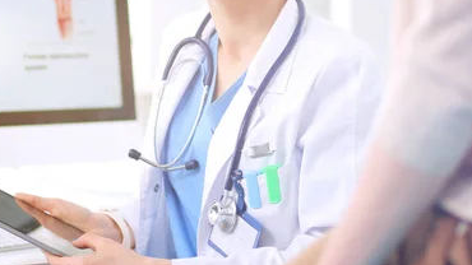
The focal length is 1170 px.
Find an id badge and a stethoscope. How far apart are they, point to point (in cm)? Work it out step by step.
Id badge: pixel (234, 238), depth: about 196.5 cm
Stethoscope: pixel (232, 179), depth: about 197.1 cm
Difference in the image plane: about 10.0 cm
Depth difference = 197.1 - 196.5 = 0.6 cm
Distance = sqrt(difference in the image plane^2 + depth difference^2) = sqrt(10.0^2 + 0.6^2) = 10.0 cm
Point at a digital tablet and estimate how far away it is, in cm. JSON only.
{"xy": [10, 214], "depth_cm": 191.8}
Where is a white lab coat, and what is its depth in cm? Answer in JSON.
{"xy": [285, 121], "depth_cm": 195.8}
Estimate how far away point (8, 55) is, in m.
2.306
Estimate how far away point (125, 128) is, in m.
2.383
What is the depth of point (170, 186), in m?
2.226
